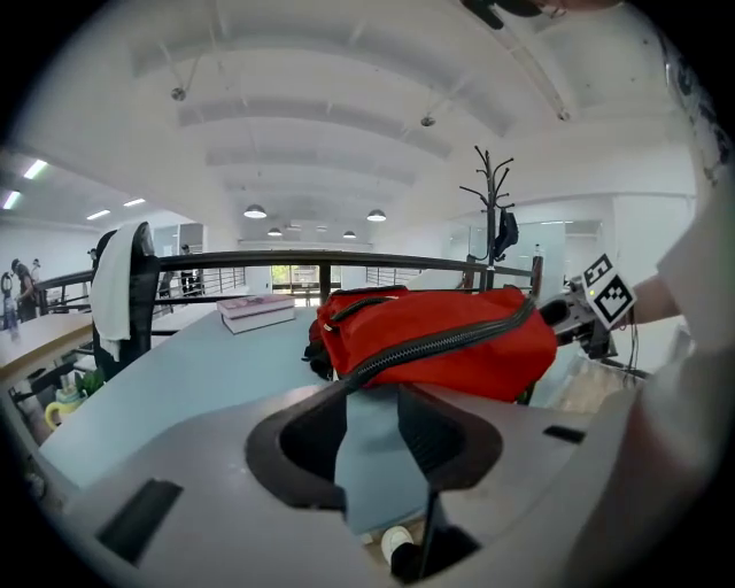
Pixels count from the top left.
For this photo, is pixel (281, 242) or pixel (447, 170) closer to the camera?

pixel (447, 170)

Is pixel (275, 376) nearer the camera than the coat stand is? Not visible? Then just say 'skip'.

yes

